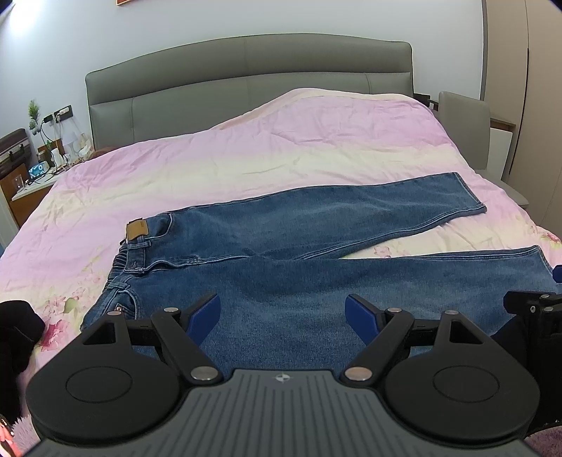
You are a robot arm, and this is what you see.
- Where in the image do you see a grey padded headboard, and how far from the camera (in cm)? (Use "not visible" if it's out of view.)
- (246, 81), 106.6 centimeters
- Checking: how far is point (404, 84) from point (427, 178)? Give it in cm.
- ~86.2 centimeters
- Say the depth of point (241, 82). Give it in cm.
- ~106.6 centimeters
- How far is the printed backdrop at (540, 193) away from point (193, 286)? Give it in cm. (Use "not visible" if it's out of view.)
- not visible
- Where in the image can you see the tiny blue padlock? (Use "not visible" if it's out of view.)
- not visible
